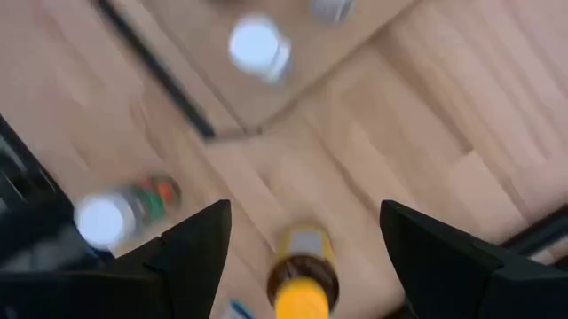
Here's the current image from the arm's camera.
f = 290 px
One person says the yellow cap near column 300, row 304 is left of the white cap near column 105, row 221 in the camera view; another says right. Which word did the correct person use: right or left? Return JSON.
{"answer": "right"}

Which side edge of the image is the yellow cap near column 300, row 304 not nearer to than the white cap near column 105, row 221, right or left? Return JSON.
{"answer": "left"}

